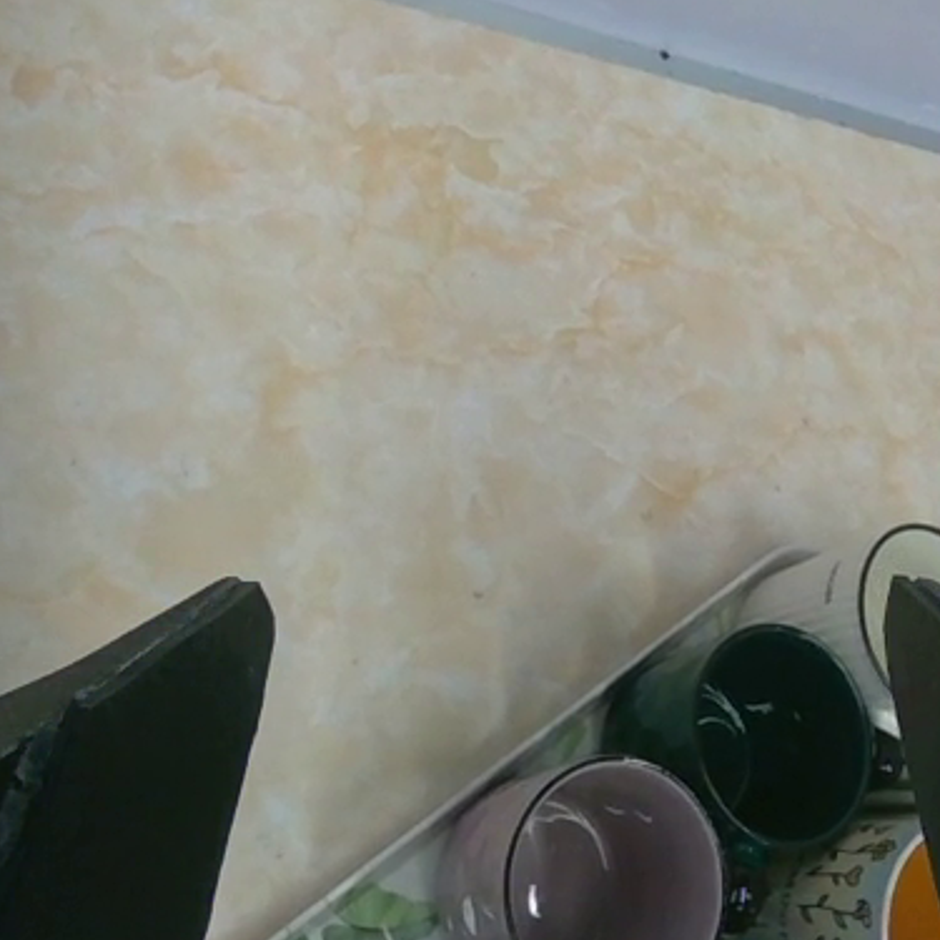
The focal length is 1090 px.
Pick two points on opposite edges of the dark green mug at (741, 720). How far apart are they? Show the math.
True span ≈ 9.6 cm
Opposite edges: (675, 657), (848, 823)
Span in the image = √((848 - 675)² + (823 - 657)²) = 240 px
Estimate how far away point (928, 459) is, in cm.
64.8
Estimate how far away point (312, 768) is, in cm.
43.2
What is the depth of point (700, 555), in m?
0.550
